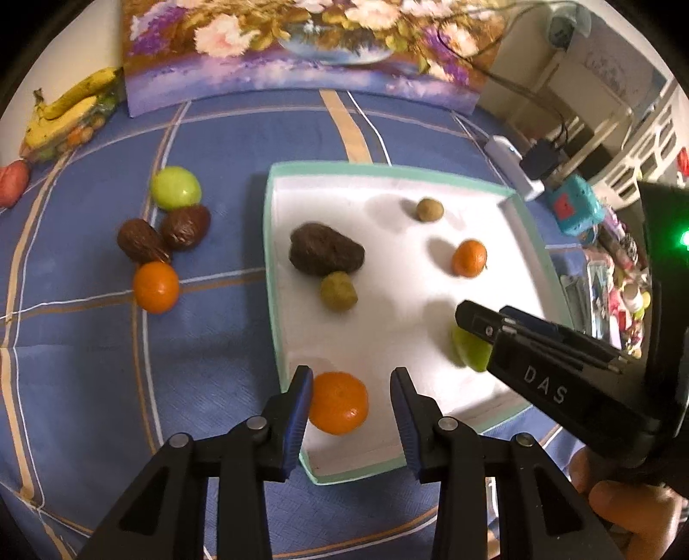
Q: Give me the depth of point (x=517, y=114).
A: 415mm
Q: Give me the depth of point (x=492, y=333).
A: 132mm
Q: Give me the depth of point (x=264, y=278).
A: 182mm
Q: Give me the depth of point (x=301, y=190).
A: 212mm
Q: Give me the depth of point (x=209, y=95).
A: 242mm
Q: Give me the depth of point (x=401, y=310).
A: 197mm
